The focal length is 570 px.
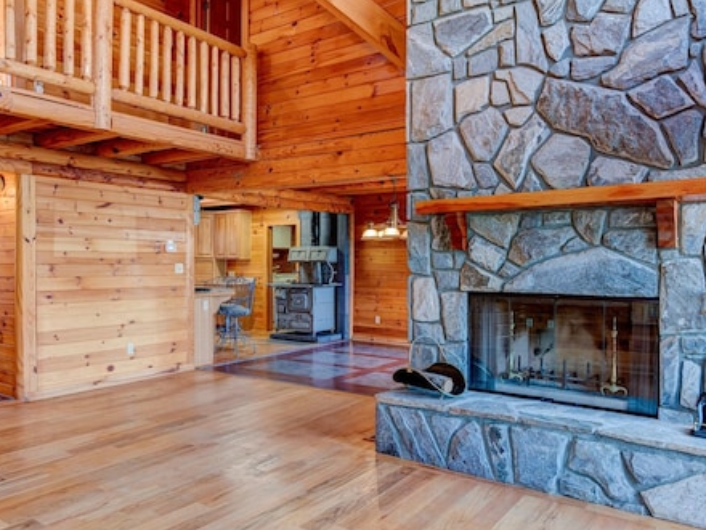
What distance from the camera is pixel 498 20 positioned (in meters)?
3.67

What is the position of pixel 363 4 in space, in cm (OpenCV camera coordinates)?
(7, -202, 451)

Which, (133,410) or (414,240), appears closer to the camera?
(414,240)

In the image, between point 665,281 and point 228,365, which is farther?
point 228,365

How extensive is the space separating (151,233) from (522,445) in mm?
4514

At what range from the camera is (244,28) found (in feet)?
19.1

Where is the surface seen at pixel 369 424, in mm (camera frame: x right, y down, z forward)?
(124, 1244, 4471)

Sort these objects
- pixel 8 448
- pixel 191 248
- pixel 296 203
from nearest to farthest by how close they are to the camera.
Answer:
pixel 8 448 < pixel 191 248 < pixel 296 203

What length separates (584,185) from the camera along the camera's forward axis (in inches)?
132

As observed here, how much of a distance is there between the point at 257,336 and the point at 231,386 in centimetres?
403

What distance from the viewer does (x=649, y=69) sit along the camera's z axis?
3.22 metres

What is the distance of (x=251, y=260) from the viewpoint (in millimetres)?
10506

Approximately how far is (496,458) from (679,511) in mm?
886

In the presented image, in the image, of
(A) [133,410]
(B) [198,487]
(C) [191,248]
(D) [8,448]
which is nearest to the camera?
(B) [198,487]

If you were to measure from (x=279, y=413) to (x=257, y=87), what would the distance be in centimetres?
316

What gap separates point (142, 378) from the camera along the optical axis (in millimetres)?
6000

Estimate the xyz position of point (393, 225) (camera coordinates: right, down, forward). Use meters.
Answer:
(0.54, -0.53, 7.85)

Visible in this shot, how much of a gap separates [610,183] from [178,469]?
2.97m

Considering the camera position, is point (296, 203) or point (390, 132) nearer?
point (390, 132)

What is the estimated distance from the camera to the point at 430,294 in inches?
154

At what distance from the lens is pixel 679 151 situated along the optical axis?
3.13 meters

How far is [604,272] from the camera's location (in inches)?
131

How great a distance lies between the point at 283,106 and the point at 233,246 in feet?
16.9
